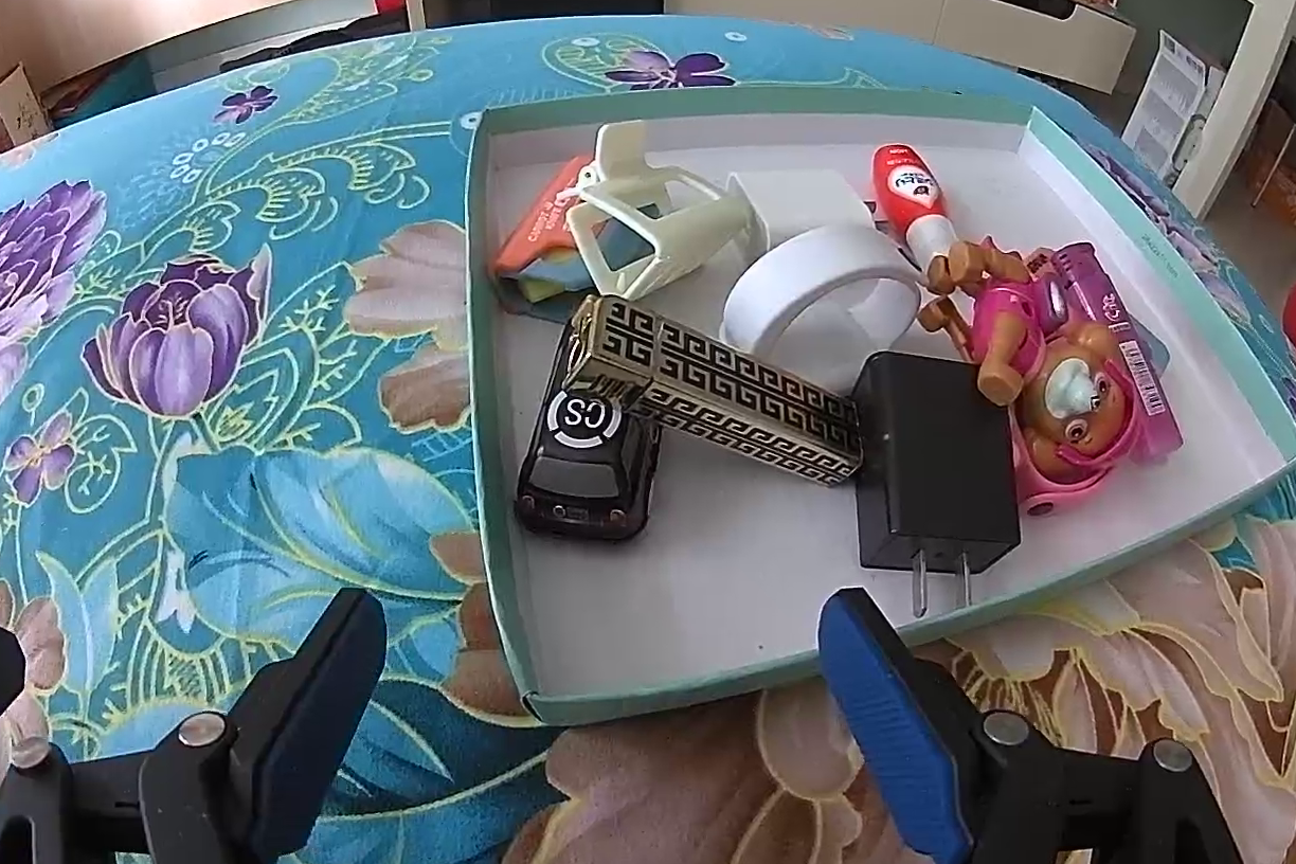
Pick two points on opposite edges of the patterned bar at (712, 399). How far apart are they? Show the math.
True size ≈ 2.3 cm
Opposite edges: (698, 436), (732, 348)
Size in the image = √((732 − 698)² + (436 − 348)²) = 94 px
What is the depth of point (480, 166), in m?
0.23
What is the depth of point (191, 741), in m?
0.06
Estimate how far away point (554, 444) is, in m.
0.15
